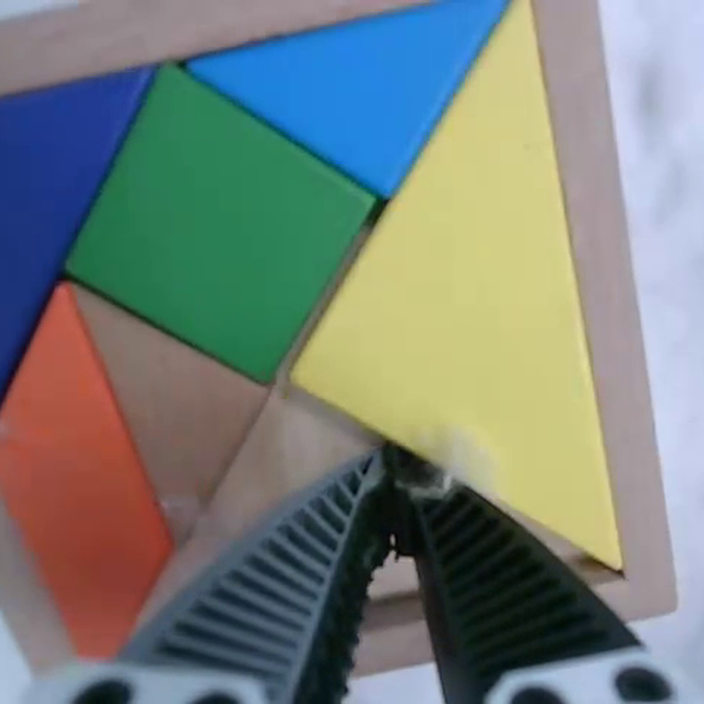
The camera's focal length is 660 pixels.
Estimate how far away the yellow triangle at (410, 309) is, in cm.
11.0
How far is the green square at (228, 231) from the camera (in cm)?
9.5
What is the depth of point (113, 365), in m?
0.110
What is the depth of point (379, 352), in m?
0.111
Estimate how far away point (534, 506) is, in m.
0.120
